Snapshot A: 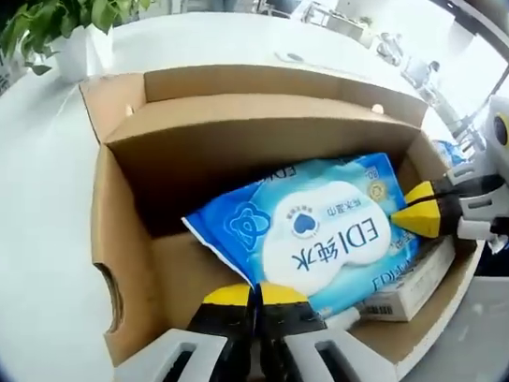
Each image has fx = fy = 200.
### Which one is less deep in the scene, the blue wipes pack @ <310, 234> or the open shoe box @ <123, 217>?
the open shoe box

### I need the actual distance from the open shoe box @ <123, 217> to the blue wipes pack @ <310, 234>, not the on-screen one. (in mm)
116 millimeters

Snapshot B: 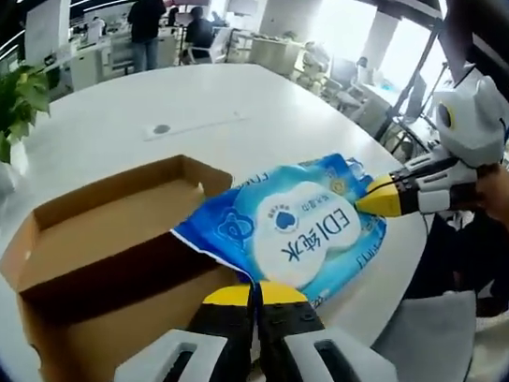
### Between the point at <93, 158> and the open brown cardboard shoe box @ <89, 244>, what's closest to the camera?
the open brown cardboard shoe box @ <89, 244>

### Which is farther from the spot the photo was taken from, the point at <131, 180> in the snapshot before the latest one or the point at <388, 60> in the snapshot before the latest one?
the point at <388, 60> in the snapshot before the latest one

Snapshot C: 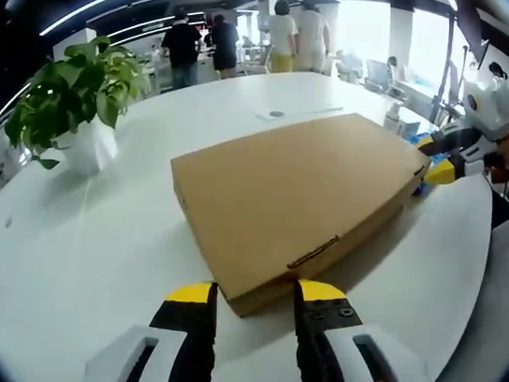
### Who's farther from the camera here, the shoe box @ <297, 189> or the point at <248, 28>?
the point at <248, 28>

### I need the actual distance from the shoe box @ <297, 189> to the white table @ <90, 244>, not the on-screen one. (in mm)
303 millimeters

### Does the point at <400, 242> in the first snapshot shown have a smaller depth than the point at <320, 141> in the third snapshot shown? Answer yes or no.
yes

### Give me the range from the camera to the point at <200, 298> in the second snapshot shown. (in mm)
214 millimeters

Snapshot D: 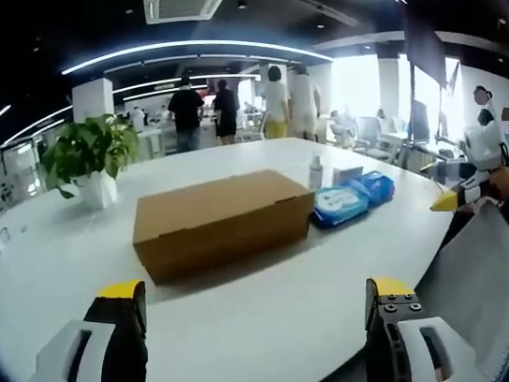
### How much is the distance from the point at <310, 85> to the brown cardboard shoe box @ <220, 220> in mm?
3239 millimeters

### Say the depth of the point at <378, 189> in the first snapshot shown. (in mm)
150 millimeters

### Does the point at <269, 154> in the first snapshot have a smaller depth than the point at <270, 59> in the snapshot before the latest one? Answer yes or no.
yes

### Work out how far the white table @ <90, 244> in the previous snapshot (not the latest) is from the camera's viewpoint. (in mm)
215 millimeters

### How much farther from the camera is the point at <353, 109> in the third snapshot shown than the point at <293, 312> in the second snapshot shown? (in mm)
486 millimeters

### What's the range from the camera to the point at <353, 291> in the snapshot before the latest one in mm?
171 millimeters

